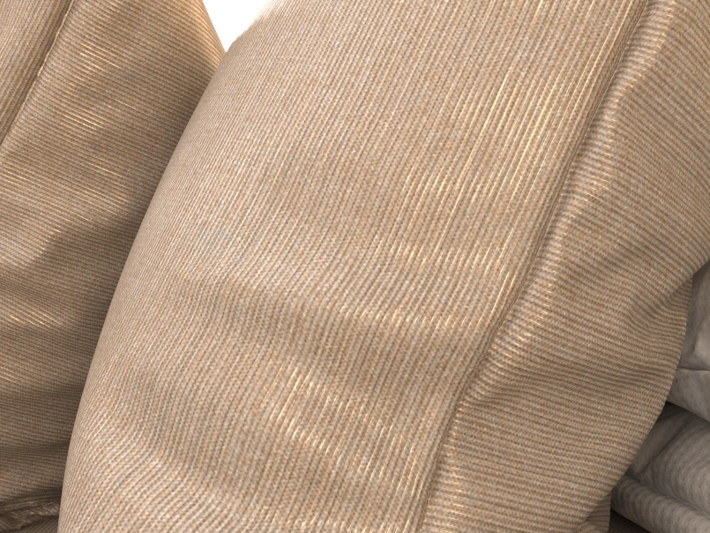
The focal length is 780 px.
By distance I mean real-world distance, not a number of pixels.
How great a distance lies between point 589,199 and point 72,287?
0.34 metres

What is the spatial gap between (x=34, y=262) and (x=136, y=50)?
0.14 m

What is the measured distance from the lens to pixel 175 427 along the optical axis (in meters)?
0.31

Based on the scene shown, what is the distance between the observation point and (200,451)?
30 cm

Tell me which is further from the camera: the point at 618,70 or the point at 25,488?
the point at 25,488

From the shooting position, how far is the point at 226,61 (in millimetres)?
404

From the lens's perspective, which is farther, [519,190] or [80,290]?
[80,290]

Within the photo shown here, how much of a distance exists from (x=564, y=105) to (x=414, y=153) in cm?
6

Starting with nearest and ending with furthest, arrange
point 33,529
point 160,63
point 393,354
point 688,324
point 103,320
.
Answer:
point 393,354, point 688,324, point 160,63, point 103,320, point 33,529

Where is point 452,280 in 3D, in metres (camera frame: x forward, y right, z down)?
(0.29, 0.04, 0.01)

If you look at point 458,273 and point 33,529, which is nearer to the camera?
point 458,273

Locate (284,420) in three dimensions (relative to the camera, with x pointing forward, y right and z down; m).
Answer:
(0.29, -0.03, 0.06)

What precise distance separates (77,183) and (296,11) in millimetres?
208

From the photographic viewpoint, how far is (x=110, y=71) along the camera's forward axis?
0.47 metres

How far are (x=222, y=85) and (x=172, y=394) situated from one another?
155 millimetres

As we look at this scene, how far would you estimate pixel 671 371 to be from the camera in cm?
35

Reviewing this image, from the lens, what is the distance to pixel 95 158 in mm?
489

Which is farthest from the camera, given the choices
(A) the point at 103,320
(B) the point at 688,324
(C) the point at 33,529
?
(C) the point at 33,529

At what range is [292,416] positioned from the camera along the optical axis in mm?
295

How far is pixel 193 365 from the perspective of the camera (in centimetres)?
31

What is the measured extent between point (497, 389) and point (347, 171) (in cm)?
10

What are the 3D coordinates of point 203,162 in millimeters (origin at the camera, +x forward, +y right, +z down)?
(361, -67, -47)

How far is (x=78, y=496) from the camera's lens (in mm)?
315
